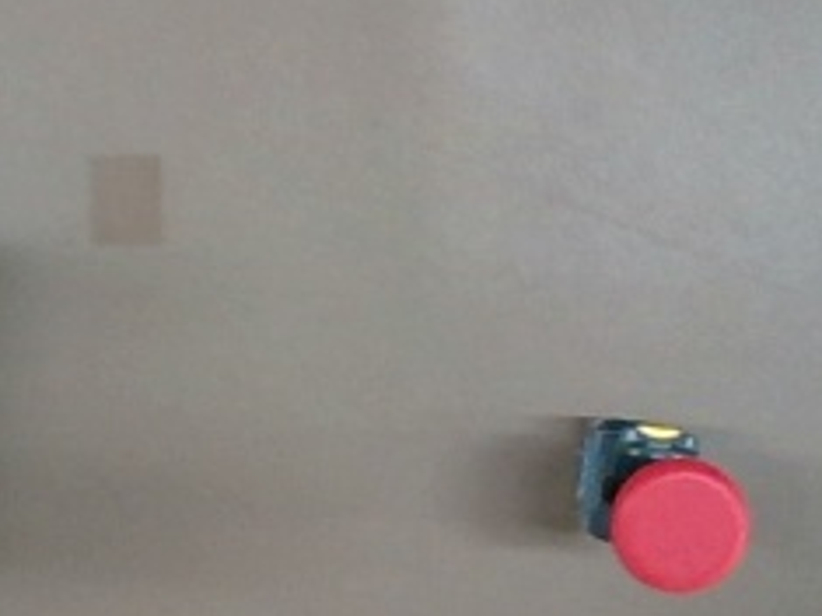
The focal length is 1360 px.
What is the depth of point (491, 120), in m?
0.44
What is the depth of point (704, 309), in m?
0.45
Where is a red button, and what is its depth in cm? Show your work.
Position in the image: (680, 512)
Endpoints: (610, 526), (746, 526)
Size in the image = 746 − 610 = 136 px
Real size ≈ 3.7 cm
Depth = focal length × real size ÷ size in the image = 1360 × 3.7 ÷ 136 = 37.0 cm
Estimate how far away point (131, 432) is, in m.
0.46
